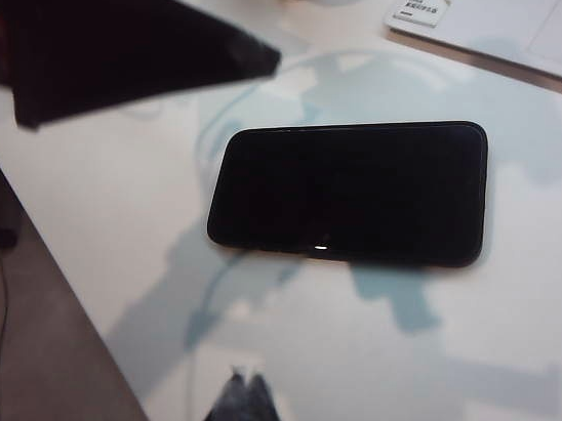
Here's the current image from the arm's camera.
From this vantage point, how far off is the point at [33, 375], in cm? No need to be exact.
Maybe 135 centimeters.
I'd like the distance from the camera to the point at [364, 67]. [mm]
That's 303 millimeters.
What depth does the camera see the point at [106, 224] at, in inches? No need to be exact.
Approximately 14 inches.
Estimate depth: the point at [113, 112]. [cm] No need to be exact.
Roughly 40 centimeters from the viewpoint.
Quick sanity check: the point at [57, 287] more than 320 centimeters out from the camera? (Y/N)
N
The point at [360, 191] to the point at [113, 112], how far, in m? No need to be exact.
roughly 0.24 meters
